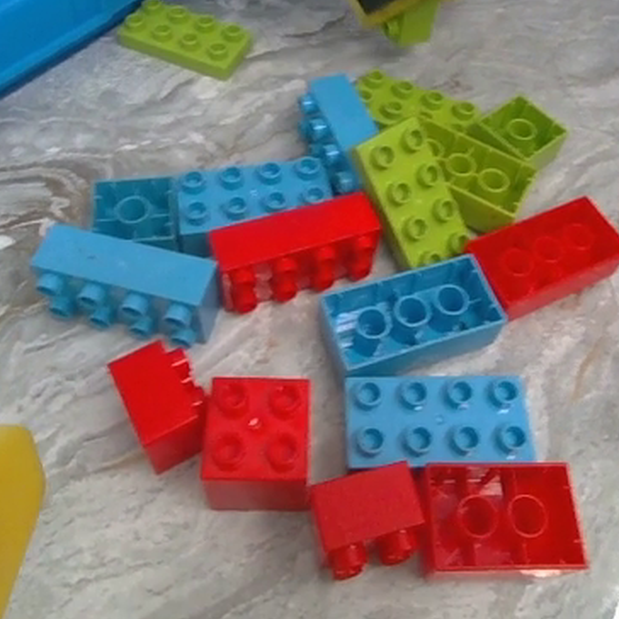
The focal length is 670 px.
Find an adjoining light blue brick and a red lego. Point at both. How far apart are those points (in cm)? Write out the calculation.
Adjoining light blue brick: pixel (107, 279), depth ≈ 23.4 cm
Red lego: pixel (255, 463), depth ≈ 19.7 cm
Offset across the image ≈ 7.7 cm
Depth offset = 23.4 − 19.7 = 3.7 cm
Distance = √(offset across the image² + depth offset²) = √(7.7² + 3.7²) = 8.5 cm
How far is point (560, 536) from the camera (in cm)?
20.6
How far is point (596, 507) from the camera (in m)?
0.234
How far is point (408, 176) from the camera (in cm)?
27.1
